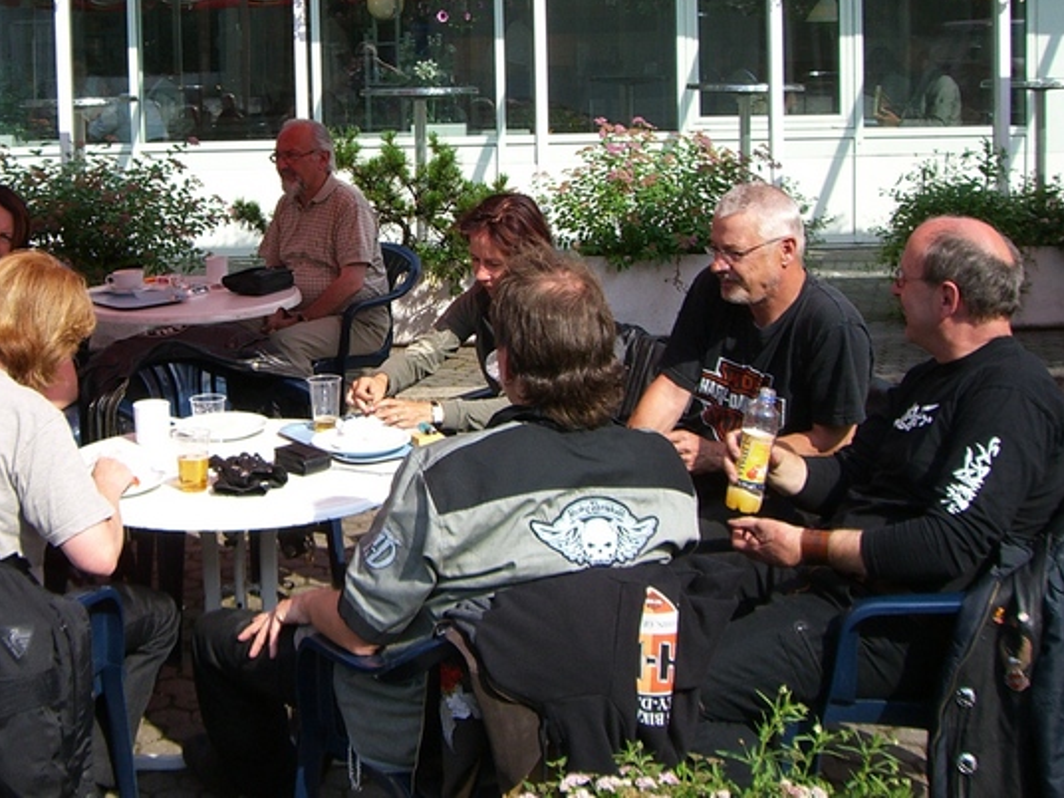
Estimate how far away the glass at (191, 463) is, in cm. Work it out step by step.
Opposite edges: (192, 427), (194, 492)
True span ≈ 12.9 cm
Span in the image = √((194 - 192)² + (492 - 427)²) = 65 px
Focal length ≈ 1740 px
Distance from the camera = focal length × true span / span in the image = 1740 × 12.9 / 65 = 345.3 cm
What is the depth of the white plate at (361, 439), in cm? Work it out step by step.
Opposite edges: (314, 444), (410, 433)
True span ≈ 21.0 cm
Span in the image = √((410 - 314)² + (444 - 433)²) = 97 px
Distance from the camera = focal length × true span / span in the image = 1740 × 21.0 / 97 = 376.7 cm
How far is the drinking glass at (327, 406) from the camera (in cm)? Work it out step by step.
Opposite edges: (324, 374), (324, 430)
True span ≈ 12.8 cm
Span in the image = 430 - 374 = 56 px
Distance from the camera = focal length × true span / span in the image = 1740 × 12.8 / 56 = 397.7 cm
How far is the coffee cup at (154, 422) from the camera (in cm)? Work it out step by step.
Opposite edges: (152, 398), (152, 447)
True span ≈ 10.6 cm
Span in the image = 447 - 398 = 49 px
Distance from the camera = focal length × true span / span in the image = 1740 × 10.6 / 49 = 376.4 cm
